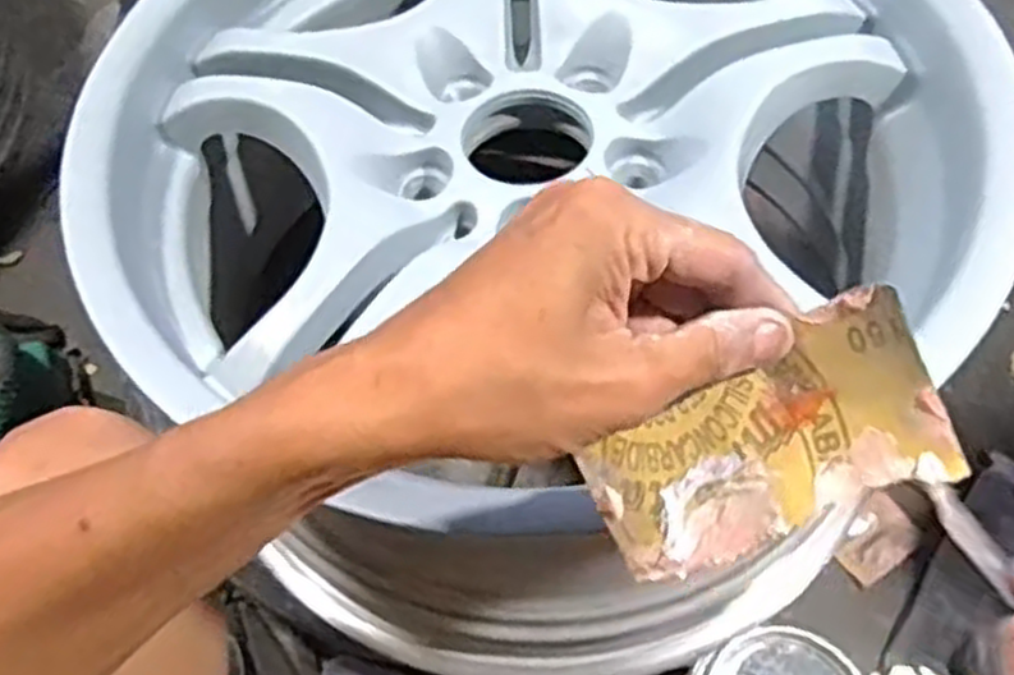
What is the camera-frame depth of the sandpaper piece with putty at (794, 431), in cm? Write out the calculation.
Edges: (601, 515), (928, 376)
Actual span across the view ≈ 11.4 cm
Span in pixels = √((928 − 601)² + (515 − 376)²) = 355 px
Focal length ≈ 960 px
Distance from the camera = focal length × actual span ÷ span in pixels = 960 × 11.4 ÷ 355 = 30.8 cm
